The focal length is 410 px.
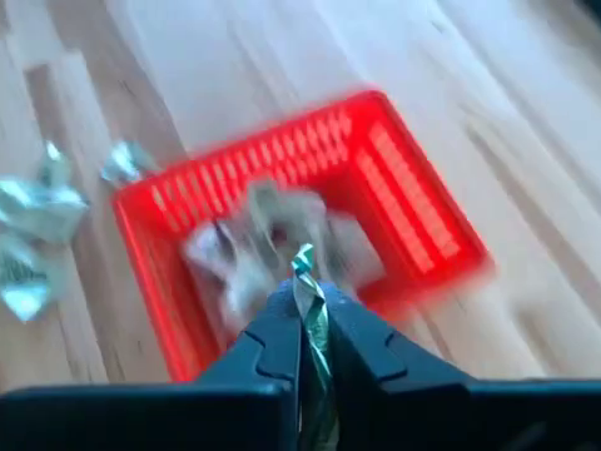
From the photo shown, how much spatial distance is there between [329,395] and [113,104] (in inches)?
10.33

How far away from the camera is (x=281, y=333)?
0.075 metres

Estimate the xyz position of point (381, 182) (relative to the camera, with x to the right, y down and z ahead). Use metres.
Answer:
(0.046, -0.025, 0.239)

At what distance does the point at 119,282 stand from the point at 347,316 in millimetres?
189

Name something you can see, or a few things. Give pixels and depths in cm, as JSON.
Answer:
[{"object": "bin", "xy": [368, 188], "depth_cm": 25.0}]

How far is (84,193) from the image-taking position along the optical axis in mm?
250

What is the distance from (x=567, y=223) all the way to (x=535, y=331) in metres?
0.072

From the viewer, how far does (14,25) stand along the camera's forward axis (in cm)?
29.2

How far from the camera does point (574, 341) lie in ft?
0.771

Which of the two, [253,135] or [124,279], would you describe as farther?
[124,279]

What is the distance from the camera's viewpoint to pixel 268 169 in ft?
0.754

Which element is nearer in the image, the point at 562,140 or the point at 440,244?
the point at 440,244

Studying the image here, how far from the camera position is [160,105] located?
27.4 centimetres

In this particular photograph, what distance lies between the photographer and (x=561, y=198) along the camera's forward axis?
0.265m

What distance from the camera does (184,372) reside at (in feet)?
0.552

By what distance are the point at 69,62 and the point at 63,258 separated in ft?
0.493

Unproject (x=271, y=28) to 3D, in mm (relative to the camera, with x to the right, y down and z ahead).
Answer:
(-23, -147, 302)

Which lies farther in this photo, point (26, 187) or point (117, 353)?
point (26, 187)
